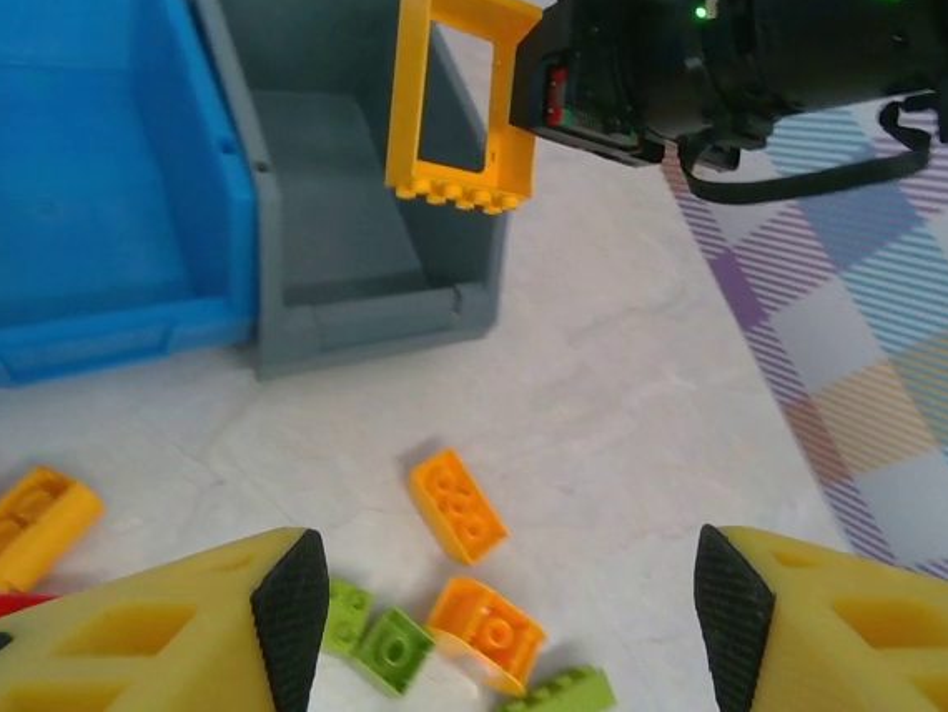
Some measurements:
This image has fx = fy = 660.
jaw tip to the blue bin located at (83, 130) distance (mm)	434
